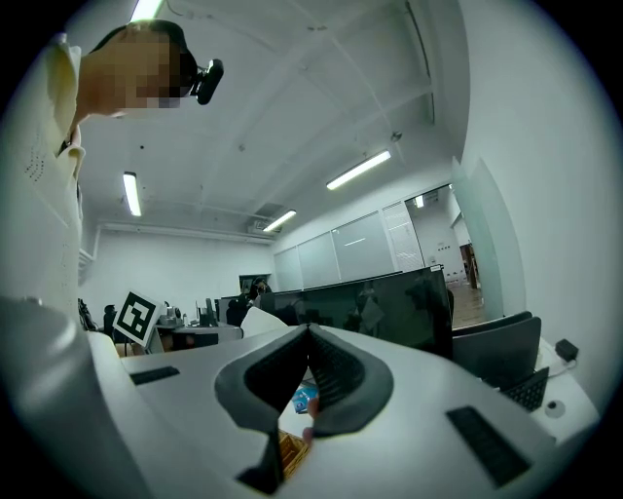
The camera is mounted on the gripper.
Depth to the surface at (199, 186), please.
about 2.445 metres
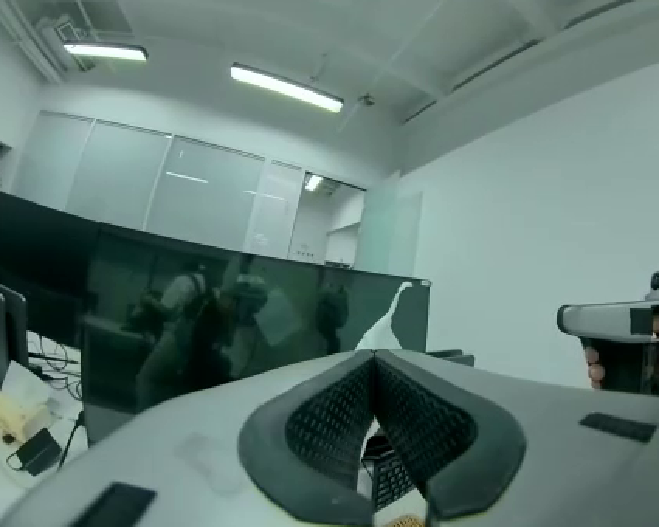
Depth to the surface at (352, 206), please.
about 3.201 metres
